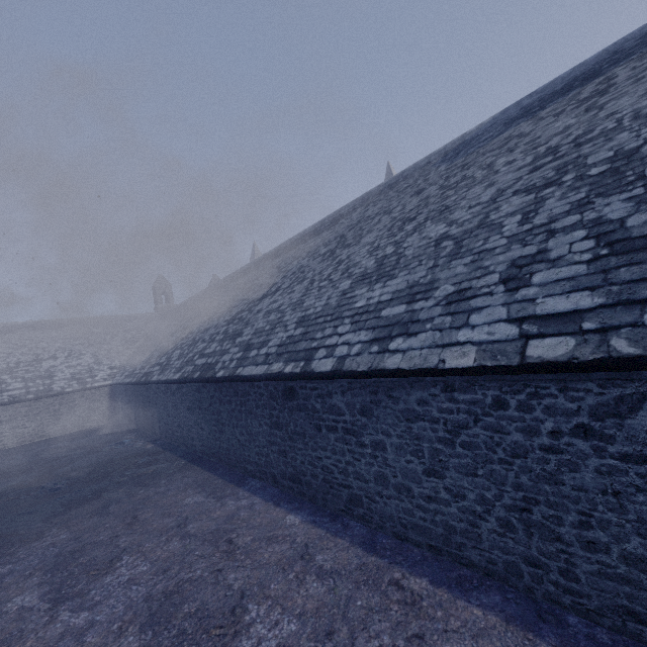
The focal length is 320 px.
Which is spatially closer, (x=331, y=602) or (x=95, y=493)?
(x=331, y=602)

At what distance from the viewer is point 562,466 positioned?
3551mm

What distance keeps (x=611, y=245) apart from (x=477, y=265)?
1.67m

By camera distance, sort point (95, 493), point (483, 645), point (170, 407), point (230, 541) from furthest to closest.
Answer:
point (170, 407), point (95, 493), point (230, 541), point (483, 645)

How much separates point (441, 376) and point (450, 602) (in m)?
2.78

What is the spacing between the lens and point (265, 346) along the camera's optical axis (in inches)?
352

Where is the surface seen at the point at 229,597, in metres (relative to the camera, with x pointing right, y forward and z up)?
(-1.37, 4.72, -4.01)

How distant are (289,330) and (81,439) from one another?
61.6 feet

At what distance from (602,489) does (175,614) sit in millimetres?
5660

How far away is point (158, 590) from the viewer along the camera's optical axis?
16.8ft

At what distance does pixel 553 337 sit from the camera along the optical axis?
11.6 ft

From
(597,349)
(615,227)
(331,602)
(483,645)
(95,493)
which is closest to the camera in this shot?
(597,349)

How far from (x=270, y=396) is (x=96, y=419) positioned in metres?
22.7

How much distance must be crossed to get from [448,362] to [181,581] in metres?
5.49

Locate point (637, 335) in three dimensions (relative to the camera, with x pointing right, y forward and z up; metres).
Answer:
(2.91, 3.00, -0.11)

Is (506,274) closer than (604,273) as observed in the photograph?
No

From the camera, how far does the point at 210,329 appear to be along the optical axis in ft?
50.1

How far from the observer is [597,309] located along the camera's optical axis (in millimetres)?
3432

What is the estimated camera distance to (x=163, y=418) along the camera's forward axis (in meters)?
15.2

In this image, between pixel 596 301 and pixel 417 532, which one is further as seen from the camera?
pixel 417 532

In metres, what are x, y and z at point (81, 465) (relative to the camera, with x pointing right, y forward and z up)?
(-10.09, 13.48, -5.92)

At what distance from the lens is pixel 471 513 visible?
4375 millimetres

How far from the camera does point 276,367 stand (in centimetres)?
754
